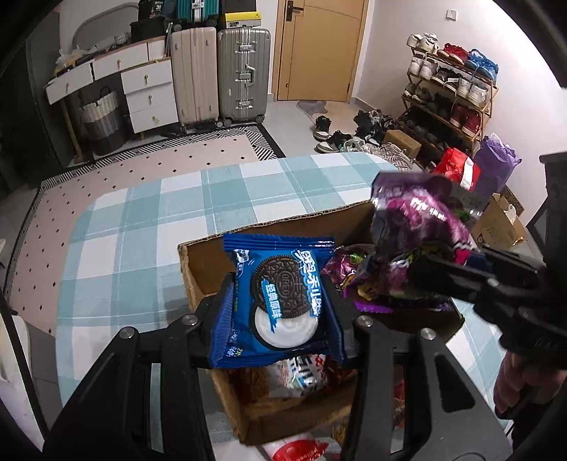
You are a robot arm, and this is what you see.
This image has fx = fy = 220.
Prompt: Which is closer to the camera if you compare the blue-and-white checked tablecloth at (142,220) and the purple bag at (418,227)?
Response: The purple bag

Prompt: Which is closer to the camera if you compare the blue Oreo packet at (278,301) and point (403,61)?
Response: The blue Oreo packet at (278,301)

Prompt: Which is closer to the camera if you compare point (175,133) and point (133,262)?
Response: Point (133,262)

Prompt: Which is closer to the camera if you compare point (218,176) and point (122,111)?
Response: Point (218,176)

Prompt: Which is closer to the camera if you compare point (368,46) and point (416,114)?
Response: Point (416,114)

Prompt: Length of the straight line joining the blue-and-white checked tablecloth at (142,220) and the purple bag at (418,227)?
Response: ~34.9 cm

Prompt: How long would a straight line from the blue Oreo packet at (278,301) to point (133,262) be?
Response: ~24.8 cm

Prompt: Tell me the distance between point (403,61) and point (416,114).
Response: ~59.1 cm

